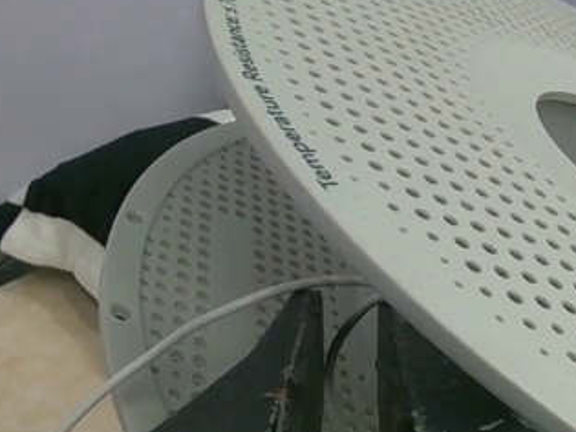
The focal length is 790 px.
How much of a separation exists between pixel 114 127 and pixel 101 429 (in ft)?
1.103

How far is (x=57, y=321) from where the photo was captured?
720 millimetres

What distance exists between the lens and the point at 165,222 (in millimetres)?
167

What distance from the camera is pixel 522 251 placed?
110 millimetres

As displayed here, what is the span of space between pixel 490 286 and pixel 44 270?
72.3 cm

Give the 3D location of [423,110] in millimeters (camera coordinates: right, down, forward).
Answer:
(23, -18, 134)

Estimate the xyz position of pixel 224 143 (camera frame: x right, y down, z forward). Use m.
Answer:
(-0.013, -0.015, 0.170)

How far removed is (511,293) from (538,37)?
0.366ft

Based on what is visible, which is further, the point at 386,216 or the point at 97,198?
the point at 97,198

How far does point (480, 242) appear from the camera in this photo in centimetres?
10.8

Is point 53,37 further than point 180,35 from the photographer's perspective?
No

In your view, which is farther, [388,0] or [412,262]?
[388,0]

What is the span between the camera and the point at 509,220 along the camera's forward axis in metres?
0.116

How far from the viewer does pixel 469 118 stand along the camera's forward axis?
13.9 centimetres

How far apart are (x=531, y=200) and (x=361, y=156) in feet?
0.100

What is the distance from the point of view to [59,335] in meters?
0.705

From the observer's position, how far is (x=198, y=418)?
0.089 meters
